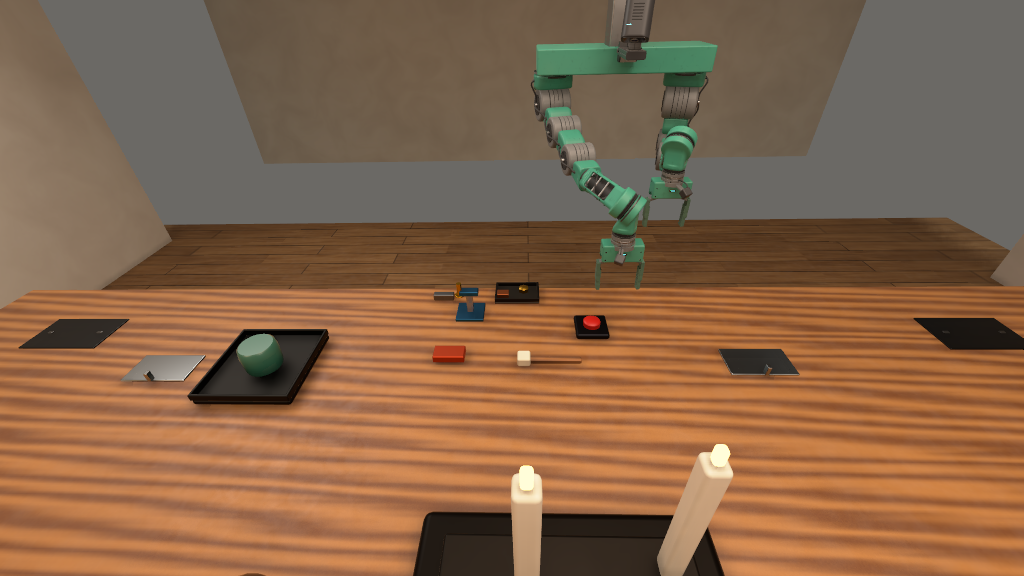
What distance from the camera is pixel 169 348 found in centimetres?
124.8

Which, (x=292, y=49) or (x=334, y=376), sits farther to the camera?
(x=292, y=49)

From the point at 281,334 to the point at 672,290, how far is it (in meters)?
1.278

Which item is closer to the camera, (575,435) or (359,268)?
(575,435)

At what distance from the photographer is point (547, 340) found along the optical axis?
4.066ft

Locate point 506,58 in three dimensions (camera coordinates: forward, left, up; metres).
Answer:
(4.315, 0.057, 2.398)

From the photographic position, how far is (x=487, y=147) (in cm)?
484.9

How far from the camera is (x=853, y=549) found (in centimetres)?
75.9

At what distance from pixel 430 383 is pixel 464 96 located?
13.686 feet

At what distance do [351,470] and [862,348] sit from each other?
4.601 feet

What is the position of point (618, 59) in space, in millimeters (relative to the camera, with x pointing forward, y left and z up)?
(1359, -350, 752)

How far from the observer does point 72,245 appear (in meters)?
2.671

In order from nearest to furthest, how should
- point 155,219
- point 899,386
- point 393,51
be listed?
point 899,386, point 155,219, point 393,51

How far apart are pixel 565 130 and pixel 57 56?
3380mm

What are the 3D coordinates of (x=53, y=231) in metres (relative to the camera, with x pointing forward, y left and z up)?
(2.564, 2.847, 0.351)

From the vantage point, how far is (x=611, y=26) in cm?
136.1

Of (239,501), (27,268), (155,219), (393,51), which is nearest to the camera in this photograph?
(239,501)

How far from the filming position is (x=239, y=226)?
3.617 m

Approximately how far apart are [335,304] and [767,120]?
5.074 m

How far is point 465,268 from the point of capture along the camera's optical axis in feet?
9.741

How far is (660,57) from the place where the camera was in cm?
137.6

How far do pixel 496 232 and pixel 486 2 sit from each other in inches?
95.34
